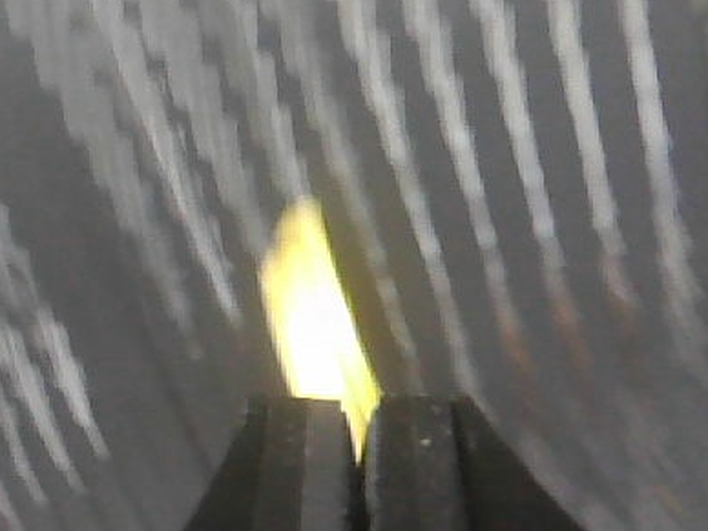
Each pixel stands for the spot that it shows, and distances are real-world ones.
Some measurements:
The estimated distance from the spot at (128, 123) to the spot at (520, 484) is 20.9 cm.
Of the spot at (447, 462) and the spot at (475, 39), the more distant from the viewpoint is the spot at (475, 39).
The spot at (301, 429) and the spot at (475, 39) are 15.6 cm apart.
